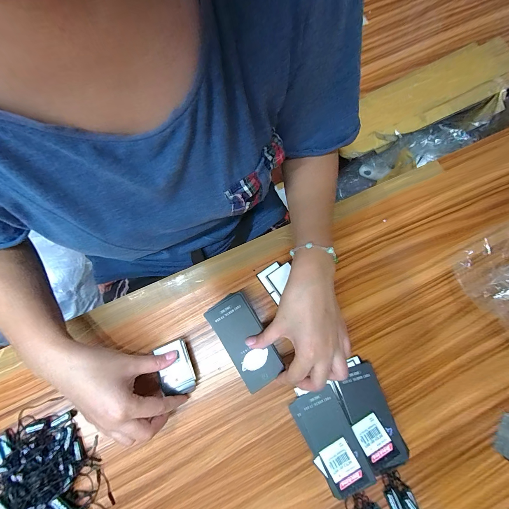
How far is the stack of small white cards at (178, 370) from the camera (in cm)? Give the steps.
Edge pixels: (168, 342), (185, 394)
Real span ≈ 6.8 cm
Span in pixels = √((185 - 168)² + (394 - 342)²) = 55 px
Focal length ≈ 240 px
Depth = focal length · real span / span in pixels = 240 · 6.8 / 55 = 29.7 cm
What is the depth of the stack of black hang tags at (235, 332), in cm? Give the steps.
Edge pixels: (221, 300), (270, 382)
Real span ≈ 12.2 cm
Span in pixels = √((270 - 221)² + (382 - 300)²) = 96 px
Depth = focal length · real span / span in pixels = 240 · 12.2 / 96 = 30.5 cm
